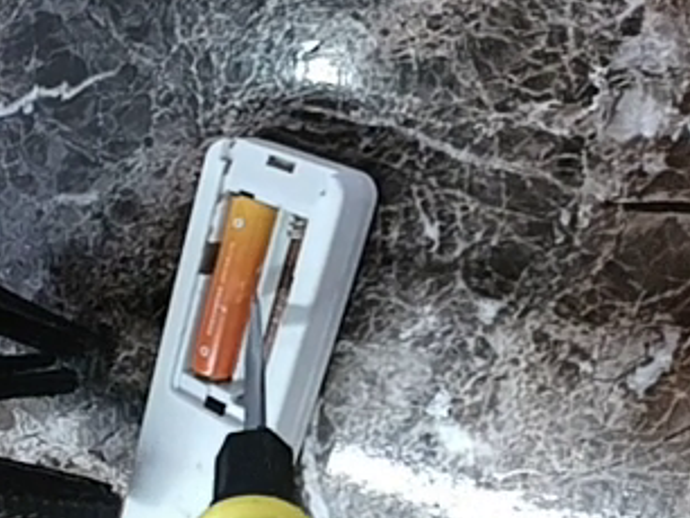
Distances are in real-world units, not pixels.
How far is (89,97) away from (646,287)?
15.5 centimetres

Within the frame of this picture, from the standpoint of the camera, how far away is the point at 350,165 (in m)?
0.18

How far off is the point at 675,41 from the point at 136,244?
144mm

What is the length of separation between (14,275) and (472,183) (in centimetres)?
14.7

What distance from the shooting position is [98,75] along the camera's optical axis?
20.6 cm

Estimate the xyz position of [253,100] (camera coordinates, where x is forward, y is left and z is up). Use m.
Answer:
(0.185, 0.022, 0.039)

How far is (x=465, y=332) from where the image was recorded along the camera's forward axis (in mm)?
167

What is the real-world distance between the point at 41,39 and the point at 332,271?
4.86 inches

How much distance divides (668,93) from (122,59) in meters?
0.14

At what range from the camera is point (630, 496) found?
6.03 inches

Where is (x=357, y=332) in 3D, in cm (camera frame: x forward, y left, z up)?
(17.8, -0.3, -1.7)

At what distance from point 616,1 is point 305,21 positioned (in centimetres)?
7.2

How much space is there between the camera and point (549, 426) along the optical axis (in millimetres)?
160

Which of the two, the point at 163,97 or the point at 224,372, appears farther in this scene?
the point at 163,97

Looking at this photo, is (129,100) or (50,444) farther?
(50,444)

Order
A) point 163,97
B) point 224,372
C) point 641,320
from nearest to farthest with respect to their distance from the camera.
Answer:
1. point 641,320
2. point 224,372
3. point 163,97

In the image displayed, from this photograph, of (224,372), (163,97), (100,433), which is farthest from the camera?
(100,433)

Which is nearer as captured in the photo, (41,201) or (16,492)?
(16,492)

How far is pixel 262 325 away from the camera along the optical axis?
0.16m

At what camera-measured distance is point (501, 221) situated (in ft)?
0.53

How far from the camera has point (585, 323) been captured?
0.15m

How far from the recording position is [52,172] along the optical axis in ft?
0.71

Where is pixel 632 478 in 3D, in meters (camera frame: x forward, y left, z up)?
(0.153, -0.062, -0.046)
